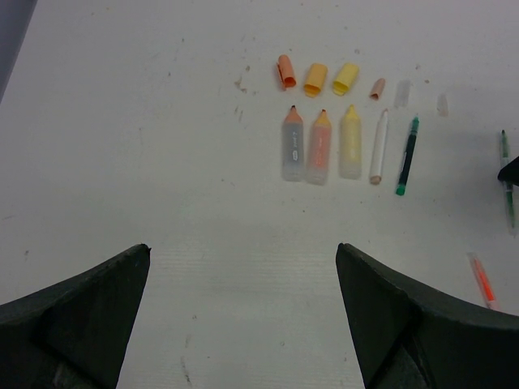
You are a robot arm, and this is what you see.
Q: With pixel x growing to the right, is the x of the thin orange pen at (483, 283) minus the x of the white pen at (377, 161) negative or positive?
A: Positive
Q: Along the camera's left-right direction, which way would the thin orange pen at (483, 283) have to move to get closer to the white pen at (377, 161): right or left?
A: Left
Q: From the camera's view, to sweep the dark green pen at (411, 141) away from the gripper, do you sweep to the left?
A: No
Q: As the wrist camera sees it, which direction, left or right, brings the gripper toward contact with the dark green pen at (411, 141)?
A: Right
